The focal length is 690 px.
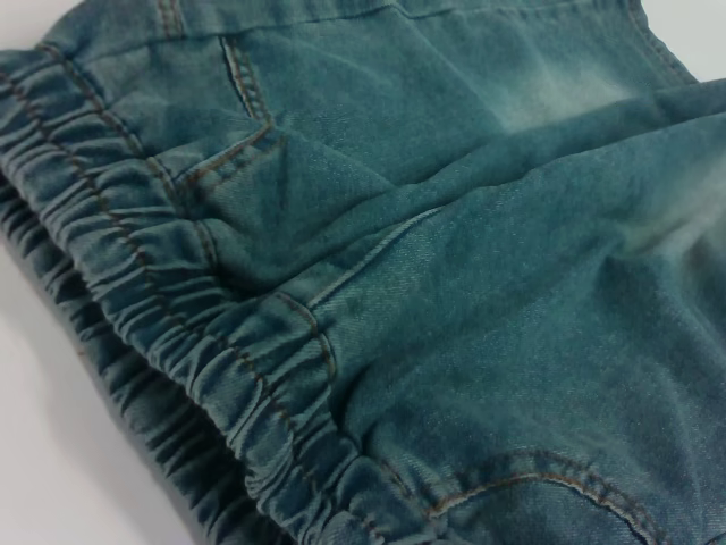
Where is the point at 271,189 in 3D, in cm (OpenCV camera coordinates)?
(-2.8, -3.0, 23.3)

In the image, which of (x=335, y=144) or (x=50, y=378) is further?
(x=335, y=144)

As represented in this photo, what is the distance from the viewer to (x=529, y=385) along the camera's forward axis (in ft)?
0.842

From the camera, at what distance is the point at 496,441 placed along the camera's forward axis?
0.223 m

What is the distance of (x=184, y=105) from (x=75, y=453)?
11.8 centimetres

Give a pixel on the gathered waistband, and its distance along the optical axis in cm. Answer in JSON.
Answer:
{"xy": [148, 295], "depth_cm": 19.5}

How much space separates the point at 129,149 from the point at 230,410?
0.287 ft

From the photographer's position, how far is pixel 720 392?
28.8 cm

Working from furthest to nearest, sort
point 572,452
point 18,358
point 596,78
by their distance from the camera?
point 596,78
point 572,452
point 18,358

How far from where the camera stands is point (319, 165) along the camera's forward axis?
0.249m

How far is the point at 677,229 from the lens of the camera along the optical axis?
342 millimetres

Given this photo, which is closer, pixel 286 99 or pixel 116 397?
pixel 116 397

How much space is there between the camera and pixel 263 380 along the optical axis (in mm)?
195

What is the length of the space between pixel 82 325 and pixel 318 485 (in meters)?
0.081

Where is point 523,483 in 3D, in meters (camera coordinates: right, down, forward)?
(0.052, 0.064, 0.214)

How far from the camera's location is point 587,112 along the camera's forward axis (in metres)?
0.384

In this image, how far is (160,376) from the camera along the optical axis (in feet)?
0.658

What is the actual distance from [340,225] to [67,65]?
10.2 cm
